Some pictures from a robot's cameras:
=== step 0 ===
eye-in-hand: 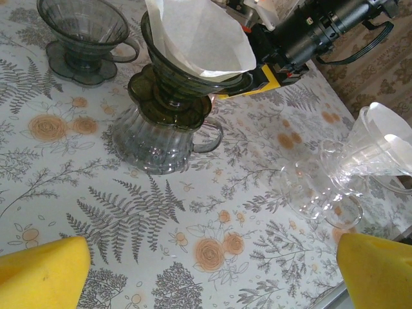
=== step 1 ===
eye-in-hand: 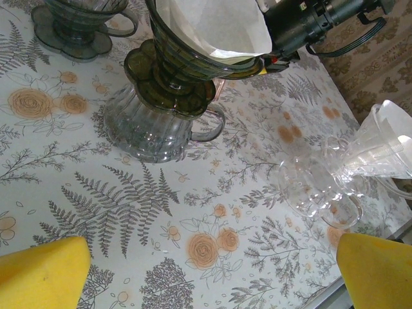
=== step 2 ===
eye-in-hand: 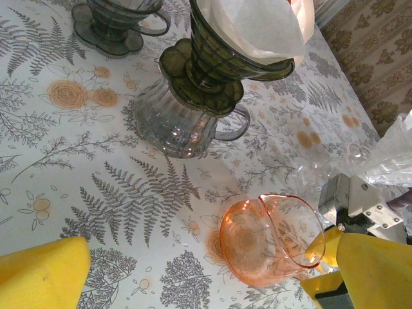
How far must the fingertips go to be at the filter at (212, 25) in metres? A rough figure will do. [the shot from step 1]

0.21 m

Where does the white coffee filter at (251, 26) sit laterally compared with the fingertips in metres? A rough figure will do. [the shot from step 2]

right 0.04 m

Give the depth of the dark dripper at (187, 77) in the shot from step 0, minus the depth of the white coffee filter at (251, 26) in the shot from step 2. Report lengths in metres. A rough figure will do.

-0.04 m

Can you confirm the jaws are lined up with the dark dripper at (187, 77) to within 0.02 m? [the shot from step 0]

nope

